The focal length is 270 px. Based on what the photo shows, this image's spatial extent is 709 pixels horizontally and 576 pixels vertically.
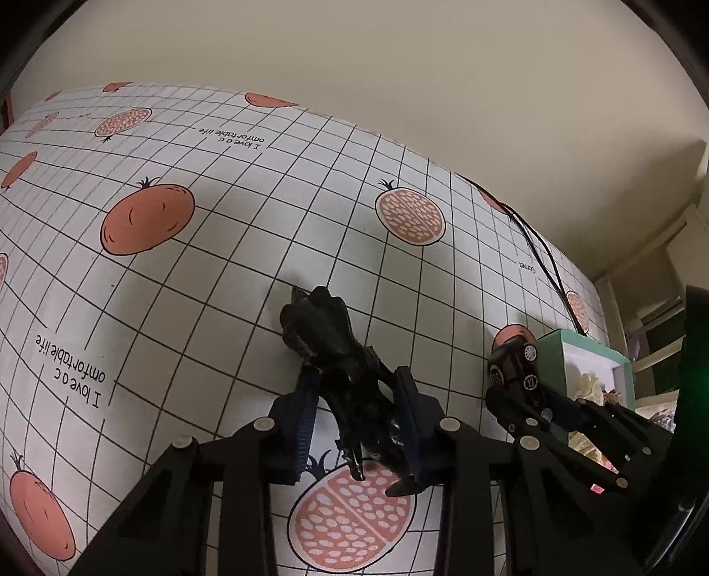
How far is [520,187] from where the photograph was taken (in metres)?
0.325

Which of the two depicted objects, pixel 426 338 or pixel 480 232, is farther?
pixel 480 232

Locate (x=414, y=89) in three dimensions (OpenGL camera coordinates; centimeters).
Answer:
(7.5, 26.9, -25.5)

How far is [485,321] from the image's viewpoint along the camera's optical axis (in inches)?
7.47

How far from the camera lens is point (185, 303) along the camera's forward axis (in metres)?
0.123

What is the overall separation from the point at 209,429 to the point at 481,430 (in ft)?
0.512

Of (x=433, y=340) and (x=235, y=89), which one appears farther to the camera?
(x=235, y=89)

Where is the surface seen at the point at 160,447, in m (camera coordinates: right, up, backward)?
(-0.089, -0.065, -0.089)

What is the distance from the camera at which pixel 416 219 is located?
0.210 metres

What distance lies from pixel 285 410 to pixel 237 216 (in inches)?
4.95

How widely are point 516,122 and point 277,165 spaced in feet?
1.007

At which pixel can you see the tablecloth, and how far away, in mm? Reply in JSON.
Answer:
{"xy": [221, 274], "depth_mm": 137}

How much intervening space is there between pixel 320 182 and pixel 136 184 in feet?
0.478

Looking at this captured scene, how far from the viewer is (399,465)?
104 millimetres

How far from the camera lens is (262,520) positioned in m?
0.043

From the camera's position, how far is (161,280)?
0.401 ft

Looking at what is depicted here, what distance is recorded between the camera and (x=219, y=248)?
0.142 metres

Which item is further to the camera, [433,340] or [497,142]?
[497,142]
